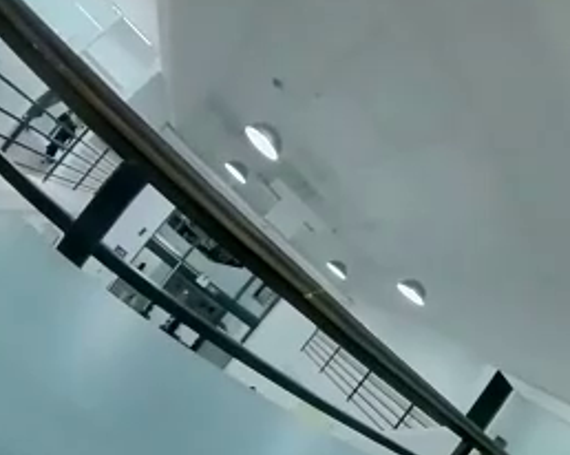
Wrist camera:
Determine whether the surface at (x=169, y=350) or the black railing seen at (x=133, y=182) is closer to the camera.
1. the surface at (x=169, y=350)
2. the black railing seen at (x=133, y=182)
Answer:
1.
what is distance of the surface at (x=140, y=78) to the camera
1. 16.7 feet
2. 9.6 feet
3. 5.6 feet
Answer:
1.
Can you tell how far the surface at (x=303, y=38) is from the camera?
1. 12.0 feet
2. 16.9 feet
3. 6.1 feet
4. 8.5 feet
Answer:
1.
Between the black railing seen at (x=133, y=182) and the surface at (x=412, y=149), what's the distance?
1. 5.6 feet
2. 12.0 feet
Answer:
2.
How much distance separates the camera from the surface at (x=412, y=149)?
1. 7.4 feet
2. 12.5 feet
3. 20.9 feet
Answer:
2.
